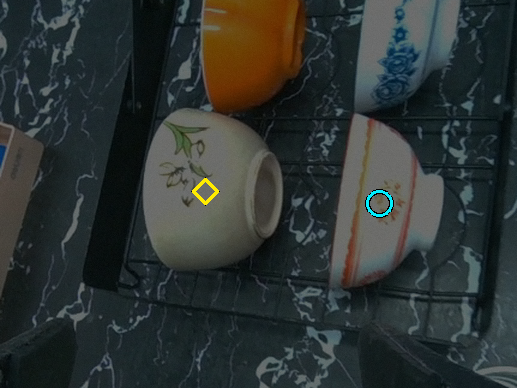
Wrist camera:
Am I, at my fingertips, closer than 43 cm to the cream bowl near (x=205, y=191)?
yes
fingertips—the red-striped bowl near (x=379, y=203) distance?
17.4 cm
